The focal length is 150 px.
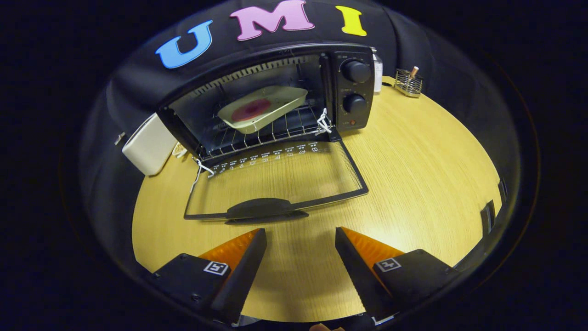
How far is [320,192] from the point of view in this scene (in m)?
0.205

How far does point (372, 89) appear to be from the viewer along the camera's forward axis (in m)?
0.181

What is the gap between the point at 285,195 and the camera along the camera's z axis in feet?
0.702

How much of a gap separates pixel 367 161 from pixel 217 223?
0.266m

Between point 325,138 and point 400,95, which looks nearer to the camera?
point 325,138

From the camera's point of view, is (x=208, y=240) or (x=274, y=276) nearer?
(x=274, y=276)

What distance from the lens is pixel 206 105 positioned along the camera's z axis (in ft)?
0.814

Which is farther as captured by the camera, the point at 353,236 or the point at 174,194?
the point at 174,194

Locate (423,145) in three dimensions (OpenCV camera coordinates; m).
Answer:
(0.251, -0.059, 0.221)

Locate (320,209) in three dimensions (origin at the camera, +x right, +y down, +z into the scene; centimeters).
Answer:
(2.9, 5.7, 19.0)

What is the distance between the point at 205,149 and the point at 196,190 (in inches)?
3.90

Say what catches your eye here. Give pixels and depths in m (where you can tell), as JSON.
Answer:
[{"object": "white box-like appliance", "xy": [149, 144]}, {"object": "black toaster oven", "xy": [353, 87], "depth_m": 0.175}, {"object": "dark handle", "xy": [264, 208], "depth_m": 0.169}, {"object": "pale container", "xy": [378, 71], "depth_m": 0.294}, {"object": "pale tray", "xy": [262, 109]}, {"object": "small wire holder", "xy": [409, 81]}]

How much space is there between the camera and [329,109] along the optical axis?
0.693ft

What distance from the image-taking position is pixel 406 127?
265 mm

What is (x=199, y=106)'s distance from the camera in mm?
225

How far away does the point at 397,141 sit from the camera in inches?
9.53

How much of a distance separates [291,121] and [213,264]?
0.842 feet

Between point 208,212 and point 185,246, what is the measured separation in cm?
9.3
